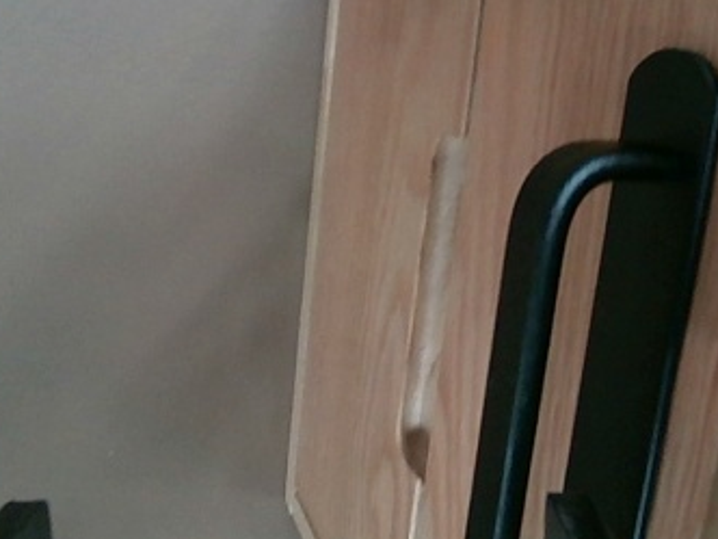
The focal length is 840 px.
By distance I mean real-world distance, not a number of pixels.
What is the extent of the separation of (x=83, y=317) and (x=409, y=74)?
0.675ft

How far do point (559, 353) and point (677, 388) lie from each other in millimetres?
36

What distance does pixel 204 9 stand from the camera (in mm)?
385

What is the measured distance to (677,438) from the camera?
0.185 meters

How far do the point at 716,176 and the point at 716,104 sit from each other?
0.048 ft

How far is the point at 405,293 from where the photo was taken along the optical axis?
0.321 m

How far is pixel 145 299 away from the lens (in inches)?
16.47

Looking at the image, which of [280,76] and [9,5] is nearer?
[9,5]

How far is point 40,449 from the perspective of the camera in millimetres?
425

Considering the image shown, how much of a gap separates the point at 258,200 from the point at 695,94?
0.276m

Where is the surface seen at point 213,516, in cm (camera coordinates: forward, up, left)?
(46.6, -13.3, 7.9)

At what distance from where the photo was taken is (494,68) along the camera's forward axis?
0.257 metres

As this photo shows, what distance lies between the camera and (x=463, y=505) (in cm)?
27.3

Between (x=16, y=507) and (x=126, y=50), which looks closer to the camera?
(x=16, y=507)

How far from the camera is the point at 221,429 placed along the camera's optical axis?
1.484 ft

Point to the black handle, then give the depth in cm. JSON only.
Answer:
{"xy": [634, 386], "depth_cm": 19.0}

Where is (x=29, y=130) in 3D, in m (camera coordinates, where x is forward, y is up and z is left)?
(0.378, 0.063, 0.151)

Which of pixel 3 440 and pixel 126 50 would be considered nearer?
pixel 126 50
